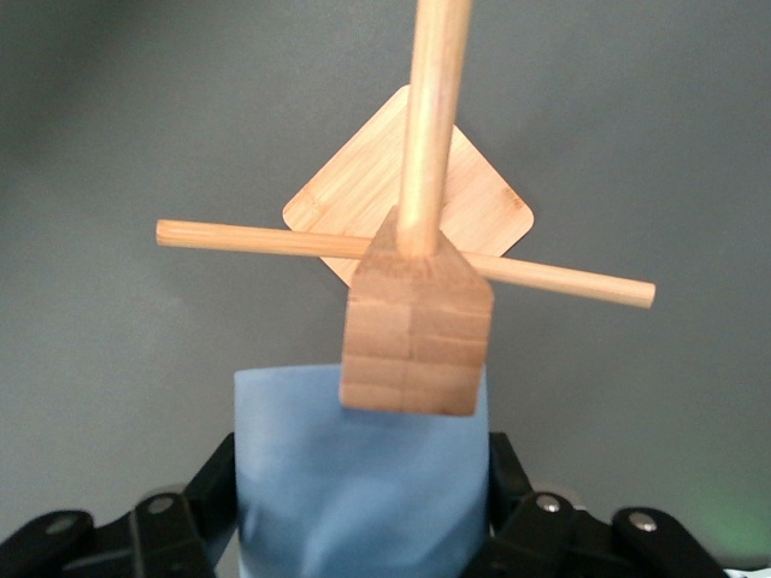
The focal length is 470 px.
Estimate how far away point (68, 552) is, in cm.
9.6
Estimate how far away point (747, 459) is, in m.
0.455
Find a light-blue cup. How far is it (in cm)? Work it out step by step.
Location: (352, 493)
Edge pixels: (236, 471), (487, 471)
Size in the image = 487 - 236 = 251 px
True size ≈ 6.5 cm
Depth = focal length * true size / size in the image = 470 * 6.5 / 251 = 12.2 cm
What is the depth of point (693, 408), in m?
0.446
